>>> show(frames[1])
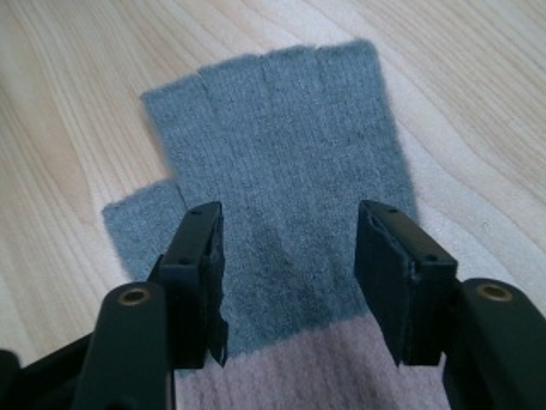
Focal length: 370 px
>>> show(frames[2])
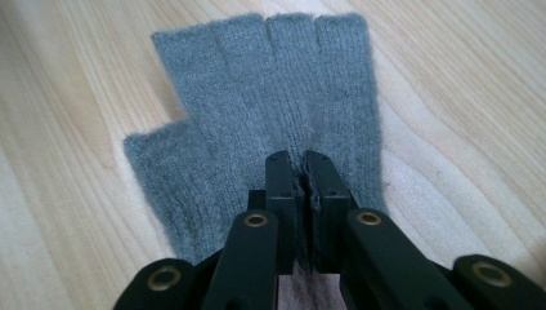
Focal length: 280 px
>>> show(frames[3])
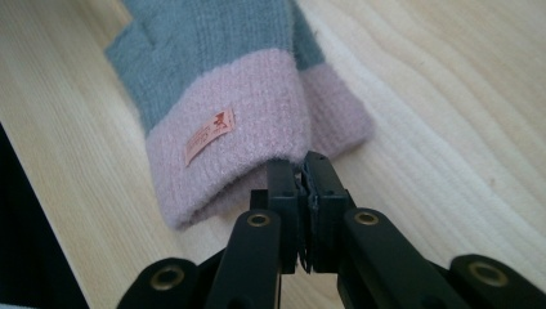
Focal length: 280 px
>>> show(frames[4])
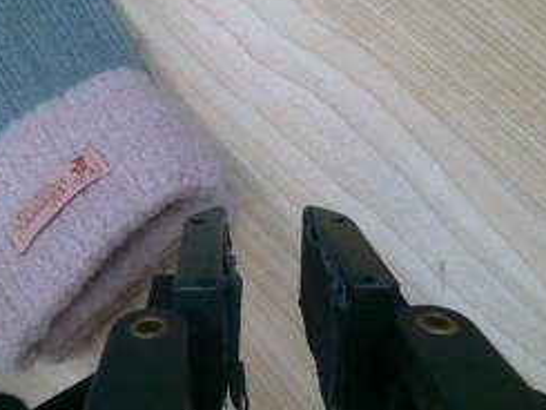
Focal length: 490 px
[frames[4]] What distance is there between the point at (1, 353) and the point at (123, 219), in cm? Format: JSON {"result_cm": 4.5}
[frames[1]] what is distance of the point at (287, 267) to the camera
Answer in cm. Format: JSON {"result_cm": 12.9}
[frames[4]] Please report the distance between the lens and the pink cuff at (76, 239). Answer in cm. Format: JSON {"result_cm": 11.5}
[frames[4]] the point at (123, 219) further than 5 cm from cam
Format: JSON {"result": true}
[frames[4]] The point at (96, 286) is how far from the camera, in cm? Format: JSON {"result_cm": 12.5}
